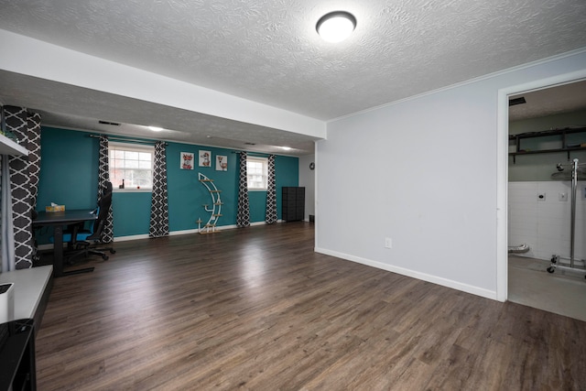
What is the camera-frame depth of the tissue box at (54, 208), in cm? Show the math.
Opposite edges: (45, 208), (65, 208)
True size across the line of sight ~ 36.3 cm
Apparent size = 65 - 45 = 20 px
Focal length ~ 230 px
Depth = focal length * true size / apparent size = 230 * 36.3 / 20 = 417.4 cm
